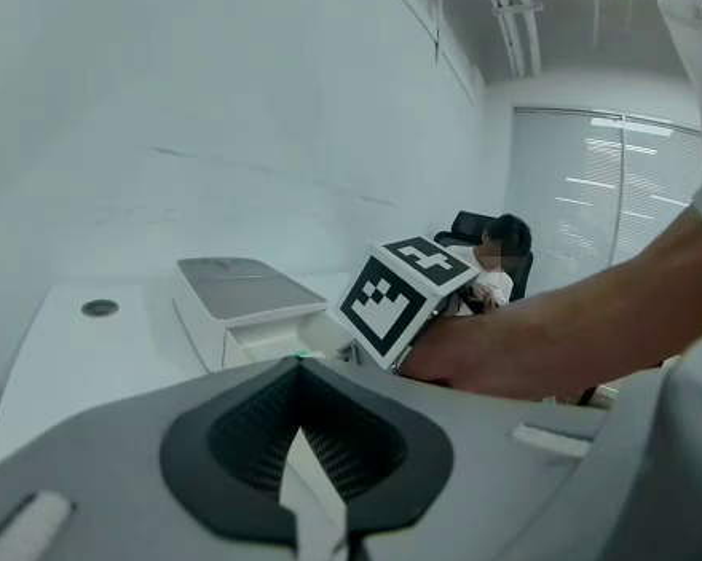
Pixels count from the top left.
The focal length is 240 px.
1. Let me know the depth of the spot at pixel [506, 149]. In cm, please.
Around 213.4 cm.
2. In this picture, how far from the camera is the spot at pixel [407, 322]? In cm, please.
Around 16.2 cm.
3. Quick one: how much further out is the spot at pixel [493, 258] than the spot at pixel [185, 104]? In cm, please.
Around 82.9 cm.
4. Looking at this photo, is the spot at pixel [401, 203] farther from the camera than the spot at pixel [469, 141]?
No.
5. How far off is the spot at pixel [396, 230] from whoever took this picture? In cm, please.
Around 121.4 cm.
